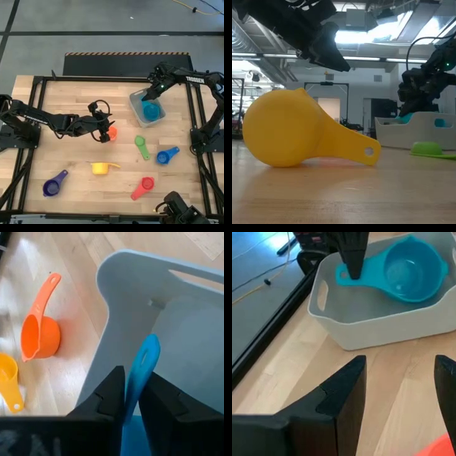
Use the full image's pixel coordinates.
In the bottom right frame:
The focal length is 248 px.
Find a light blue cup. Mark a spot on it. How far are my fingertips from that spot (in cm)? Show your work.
Where the fingertips would meet: at (399, 365), depth ≈ 11.0 cm
Light blue cup: at (406, 268), depth ≈ 34.3 cm
Forward = object depth - fingertip depth = 34.3 - 11.0 = 23.3 cm
Right of the fingertips ≈ 3.0 cm
Down from the fingertips ≈ -9.3 cm
Straight-line distance = √(forward² + right² + down²) = √(23.3² + 3.0² + (-9.3)²) = 25.3 cm
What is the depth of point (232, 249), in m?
3.26
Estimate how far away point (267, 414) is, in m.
0.32
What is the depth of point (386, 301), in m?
0.40
